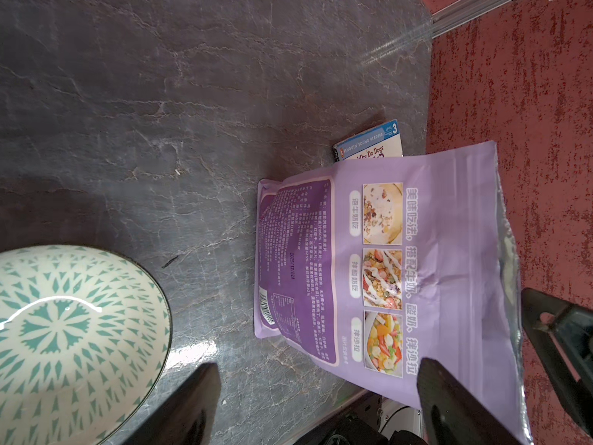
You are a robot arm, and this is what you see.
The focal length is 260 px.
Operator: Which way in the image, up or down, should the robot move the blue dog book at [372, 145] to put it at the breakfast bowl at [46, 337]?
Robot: down
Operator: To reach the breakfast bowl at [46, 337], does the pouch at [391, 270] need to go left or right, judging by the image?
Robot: left
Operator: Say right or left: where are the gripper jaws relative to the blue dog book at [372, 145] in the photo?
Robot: left
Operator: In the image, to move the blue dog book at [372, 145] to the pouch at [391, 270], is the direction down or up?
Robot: down
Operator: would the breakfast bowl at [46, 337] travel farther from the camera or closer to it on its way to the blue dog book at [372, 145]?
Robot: farther
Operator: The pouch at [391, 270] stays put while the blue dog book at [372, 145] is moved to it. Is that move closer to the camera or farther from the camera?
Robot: closer
